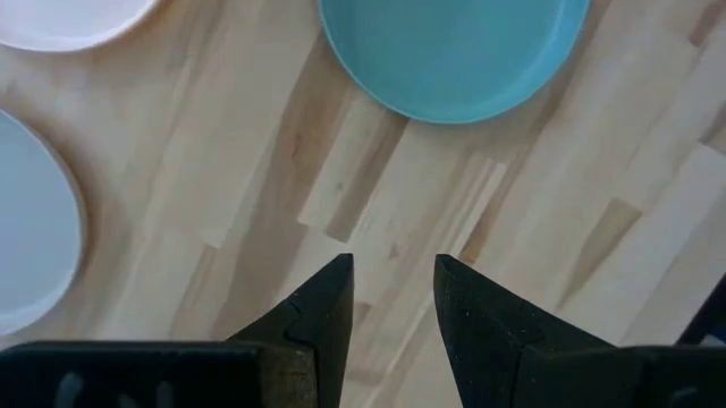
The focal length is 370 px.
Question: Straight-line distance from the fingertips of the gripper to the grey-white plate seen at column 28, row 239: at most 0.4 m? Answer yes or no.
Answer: Yes

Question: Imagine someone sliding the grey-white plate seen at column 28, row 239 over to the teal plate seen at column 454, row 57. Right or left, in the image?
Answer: Right

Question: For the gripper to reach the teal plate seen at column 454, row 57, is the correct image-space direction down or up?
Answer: Up

